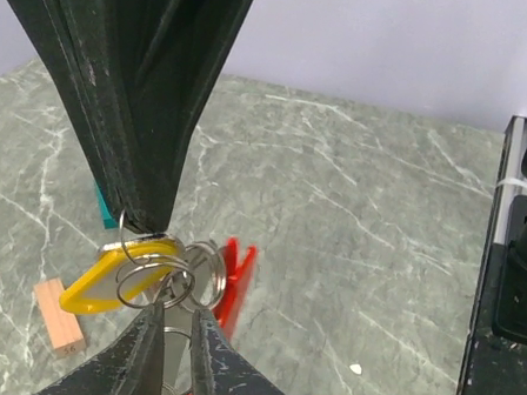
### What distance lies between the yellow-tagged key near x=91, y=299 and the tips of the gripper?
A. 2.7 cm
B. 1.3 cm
A

